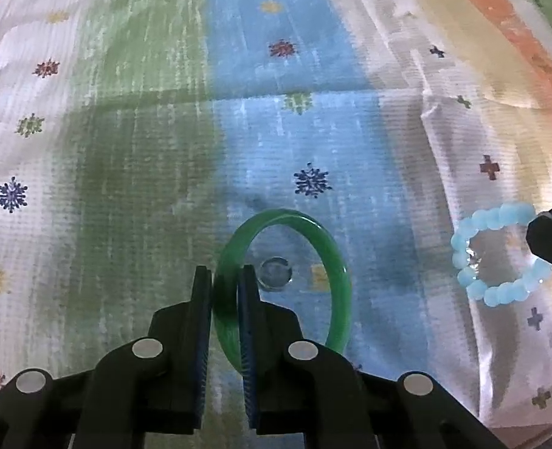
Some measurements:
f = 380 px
Input: How far do you reckon pixel 409,55 is from pixel 306,74? In centimeters, please.
Output: 9.9 cm
Input: what is distance of pixel 223,74 to the camera
In centimeters, please.
Output: 24.5 cm
Input: Tell me how far into the scene pixel 306,74 sits, measured from the camera. In centimeters, please.
Output: 25.3 cm
Input: How far do you reckon pixel 141,65 is from pixel 239,208? In centimeters, please.
Output: 13.3 cm
